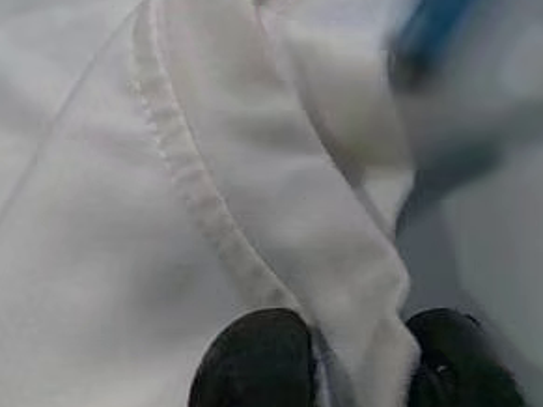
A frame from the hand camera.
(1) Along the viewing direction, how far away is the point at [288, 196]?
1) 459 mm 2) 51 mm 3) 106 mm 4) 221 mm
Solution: 3
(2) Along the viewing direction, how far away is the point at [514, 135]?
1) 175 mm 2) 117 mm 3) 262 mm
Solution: 2
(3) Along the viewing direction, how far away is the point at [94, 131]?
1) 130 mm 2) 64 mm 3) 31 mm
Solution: 1
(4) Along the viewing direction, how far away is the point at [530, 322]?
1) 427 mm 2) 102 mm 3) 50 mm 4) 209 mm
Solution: 2
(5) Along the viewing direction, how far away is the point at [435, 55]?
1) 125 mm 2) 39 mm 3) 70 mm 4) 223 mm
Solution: 1
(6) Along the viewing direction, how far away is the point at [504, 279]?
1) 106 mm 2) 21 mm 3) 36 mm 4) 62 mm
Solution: 1
